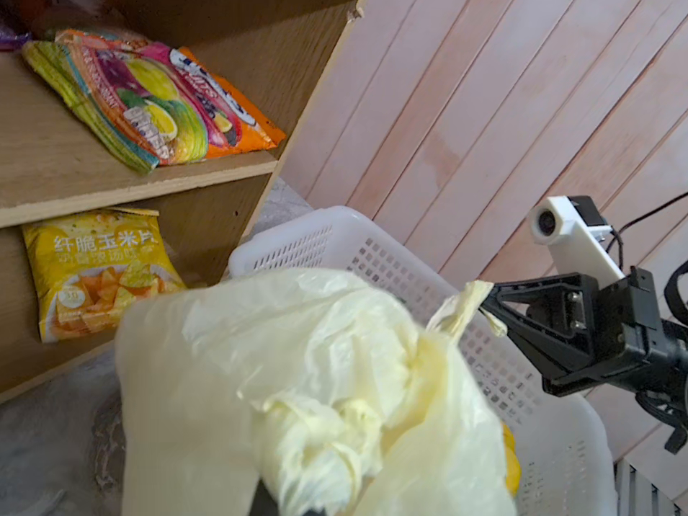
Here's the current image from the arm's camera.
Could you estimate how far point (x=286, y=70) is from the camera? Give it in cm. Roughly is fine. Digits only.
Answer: 40
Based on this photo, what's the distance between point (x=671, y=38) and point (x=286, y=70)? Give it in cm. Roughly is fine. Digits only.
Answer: 51
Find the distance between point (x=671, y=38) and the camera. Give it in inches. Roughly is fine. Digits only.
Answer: 25
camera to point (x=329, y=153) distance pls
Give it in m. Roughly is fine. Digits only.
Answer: 0.87
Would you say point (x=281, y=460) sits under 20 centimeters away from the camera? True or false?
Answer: true
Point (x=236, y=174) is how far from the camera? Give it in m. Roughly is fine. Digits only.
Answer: 0.38
